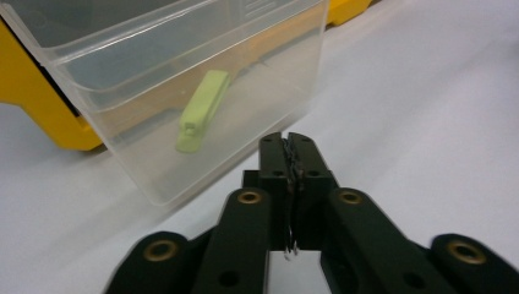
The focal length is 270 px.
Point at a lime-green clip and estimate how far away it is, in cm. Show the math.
Pixel: (205, 102)
Endpoints: (181, 151), (218, 72)
Size in the image = √((218 - 181)² + (151 - 72)²) = 87 px
Actual size ≈ 3.6 cm
Depth = focal length × actual size / size in the image = 270 × 3.6 / 87 = 11.2 cm
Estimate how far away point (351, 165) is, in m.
0.159
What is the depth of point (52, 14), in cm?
12.6
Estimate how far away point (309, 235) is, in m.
0.080
